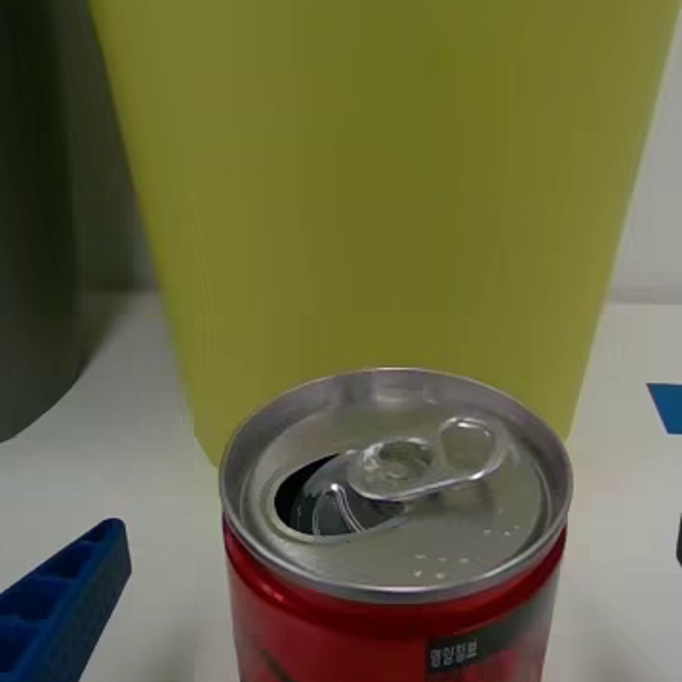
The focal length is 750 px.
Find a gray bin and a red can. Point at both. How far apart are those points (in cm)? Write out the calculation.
Gray bin: pixel (8, 105), depth ~ 24.8 cm
Red can: pixel (393, 650), depth ~ 9.3 cm
Gap in the image plane ~ 17.2 cm
Depth gap = 24.8 - 9.3 = 15.5 cm
Straight-line distance = sqrt(gap in the image plane**2 + depth gap**2) = sqrt(17.2**2 + 15.5**2) = 23.2 cm
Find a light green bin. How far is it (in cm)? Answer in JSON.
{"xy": [389, 48], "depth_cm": 17.2}
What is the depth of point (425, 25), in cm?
17.0
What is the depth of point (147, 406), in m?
0.308
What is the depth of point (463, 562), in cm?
9.4
